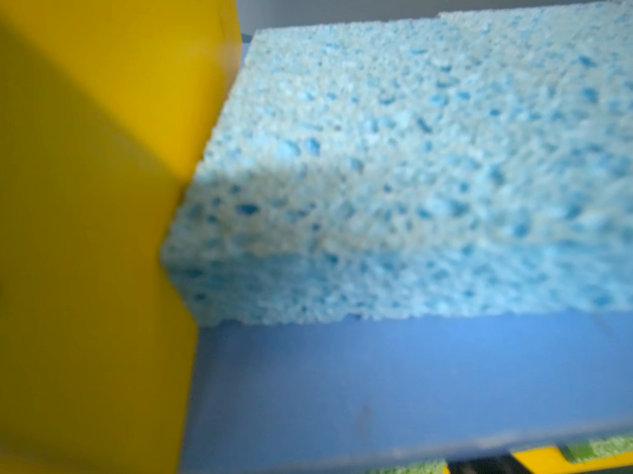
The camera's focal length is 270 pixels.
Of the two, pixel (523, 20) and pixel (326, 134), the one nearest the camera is pixel (326, 134).
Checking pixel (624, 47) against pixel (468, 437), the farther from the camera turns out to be pixel (624, 47).
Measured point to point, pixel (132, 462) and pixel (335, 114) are 3.0 inches apart.
